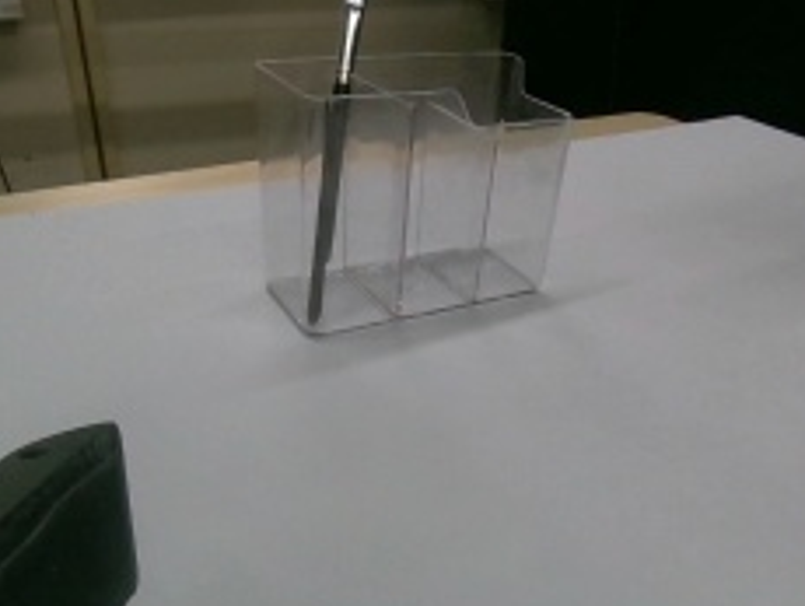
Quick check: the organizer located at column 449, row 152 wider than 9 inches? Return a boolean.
false

